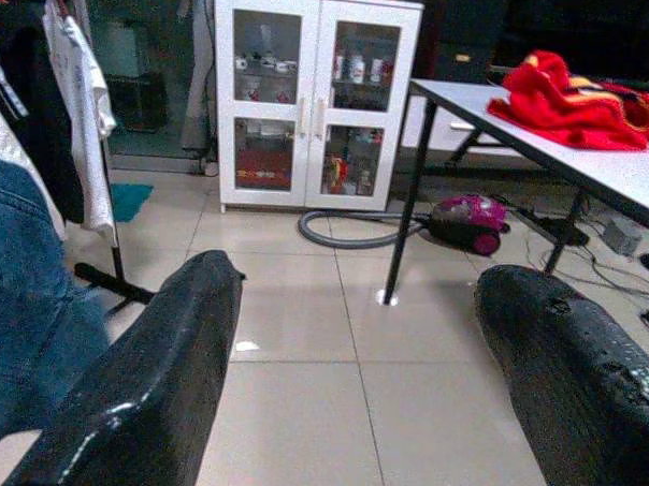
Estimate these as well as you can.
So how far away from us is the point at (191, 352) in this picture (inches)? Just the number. 2.7
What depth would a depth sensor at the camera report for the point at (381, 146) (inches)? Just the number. 64.2
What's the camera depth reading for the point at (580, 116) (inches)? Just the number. 28.6
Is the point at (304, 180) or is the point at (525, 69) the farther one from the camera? point at (304, 180)
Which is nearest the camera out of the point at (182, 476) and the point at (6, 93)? point at (182, 476)
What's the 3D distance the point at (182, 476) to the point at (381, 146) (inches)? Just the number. 64.3
